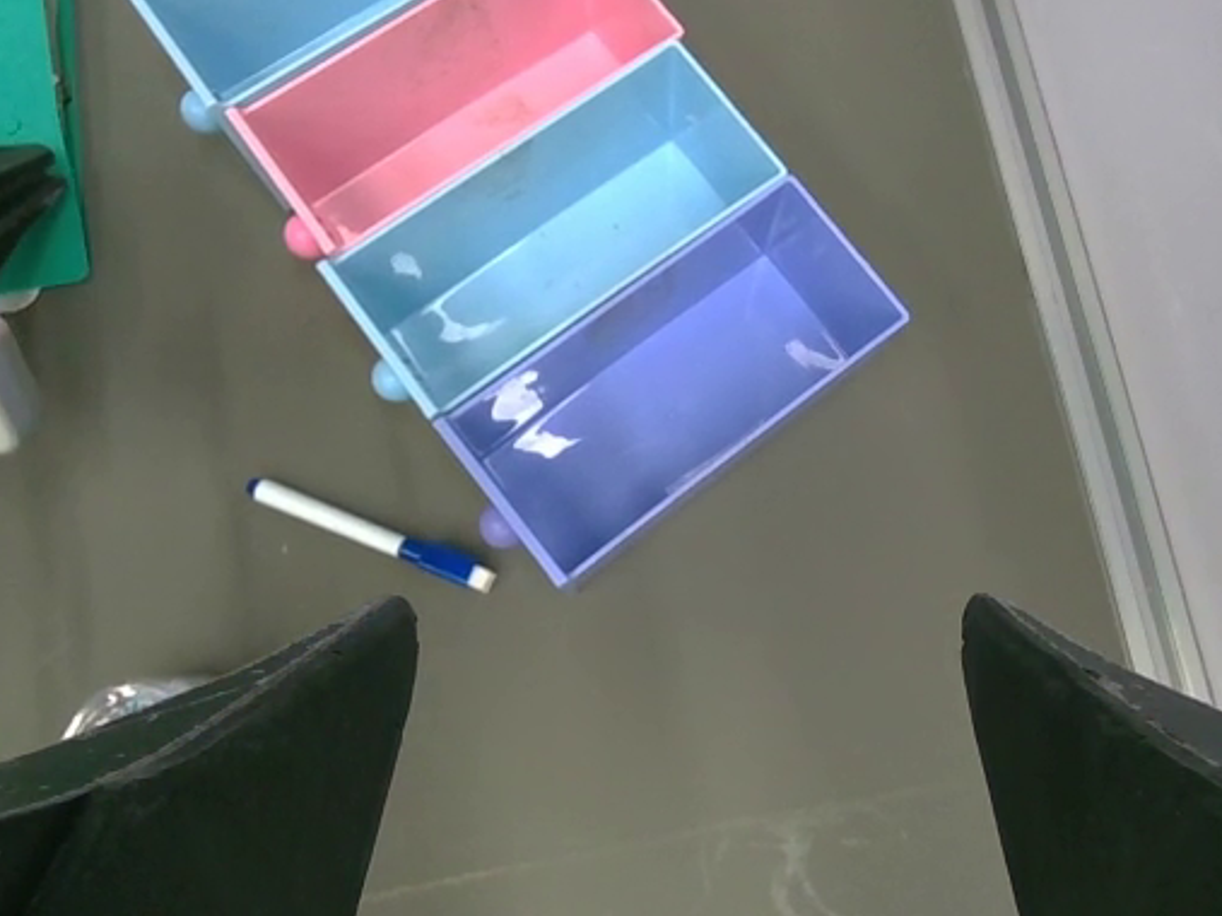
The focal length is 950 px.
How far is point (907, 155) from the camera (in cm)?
45.7
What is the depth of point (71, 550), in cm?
39.3
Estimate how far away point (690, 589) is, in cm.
40.6
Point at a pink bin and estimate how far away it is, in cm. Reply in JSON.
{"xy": [382, 126], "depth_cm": 41.8}
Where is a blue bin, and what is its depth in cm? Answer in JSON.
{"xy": [659, 386], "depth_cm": 42.0}
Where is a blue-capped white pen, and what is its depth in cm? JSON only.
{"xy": [447, 562], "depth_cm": 39.1}
